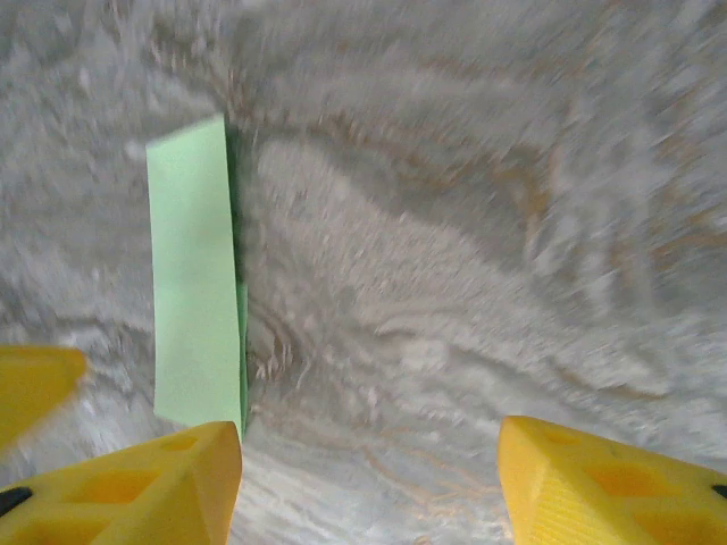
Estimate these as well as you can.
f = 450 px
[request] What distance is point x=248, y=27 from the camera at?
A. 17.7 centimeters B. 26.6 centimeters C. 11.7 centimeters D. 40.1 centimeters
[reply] B.
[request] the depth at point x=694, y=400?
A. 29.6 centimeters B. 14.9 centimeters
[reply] B.
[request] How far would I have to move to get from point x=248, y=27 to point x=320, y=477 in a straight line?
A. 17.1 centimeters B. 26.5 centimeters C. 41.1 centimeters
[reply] B.
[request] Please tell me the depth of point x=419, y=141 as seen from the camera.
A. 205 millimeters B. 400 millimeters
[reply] A.
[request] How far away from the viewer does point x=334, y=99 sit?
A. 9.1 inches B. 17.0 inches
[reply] A.
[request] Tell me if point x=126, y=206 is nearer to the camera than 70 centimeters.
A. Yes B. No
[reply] A.
